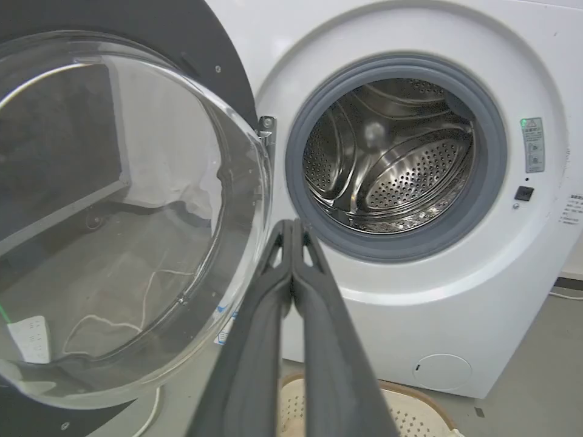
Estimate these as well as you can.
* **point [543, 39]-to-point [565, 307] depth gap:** 0.593 metres
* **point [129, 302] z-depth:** 0.286 metres
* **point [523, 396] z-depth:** 0.651 metres
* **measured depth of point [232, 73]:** 0.342 metres
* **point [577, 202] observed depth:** 0.404 metres
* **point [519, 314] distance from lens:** 0.500 metres
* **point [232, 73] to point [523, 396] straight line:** 0.892 metres
